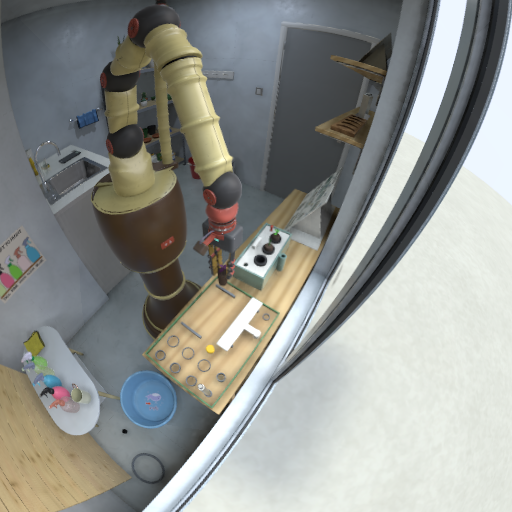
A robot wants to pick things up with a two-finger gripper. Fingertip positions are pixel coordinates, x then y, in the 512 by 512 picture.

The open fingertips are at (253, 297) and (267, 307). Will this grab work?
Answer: No

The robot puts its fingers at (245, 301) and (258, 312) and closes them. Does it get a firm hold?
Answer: No

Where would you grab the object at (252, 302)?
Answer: [[233, 313], [256, 323]]

